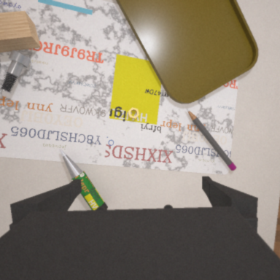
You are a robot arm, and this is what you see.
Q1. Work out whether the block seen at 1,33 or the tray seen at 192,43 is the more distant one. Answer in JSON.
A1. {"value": "tray"}

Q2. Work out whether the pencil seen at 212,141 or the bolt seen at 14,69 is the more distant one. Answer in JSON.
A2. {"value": "pencil"}

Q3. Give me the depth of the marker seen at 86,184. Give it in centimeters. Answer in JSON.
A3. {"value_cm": 22.9}

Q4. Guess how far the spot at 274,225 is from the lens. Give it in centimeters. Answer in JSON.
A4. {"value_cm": 28.1}

